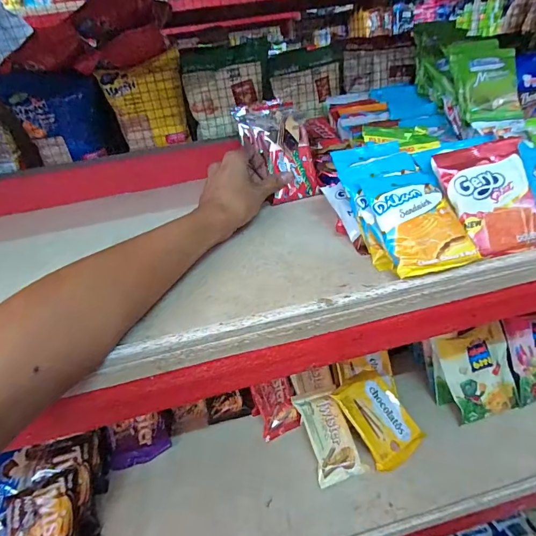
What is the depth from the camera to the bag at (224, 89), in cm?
59.5
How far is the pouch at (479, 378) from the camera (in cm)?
61.3
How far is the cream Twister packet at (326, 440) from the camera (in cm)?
60.0
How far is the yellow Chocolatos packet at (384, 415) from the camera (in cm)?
59.8
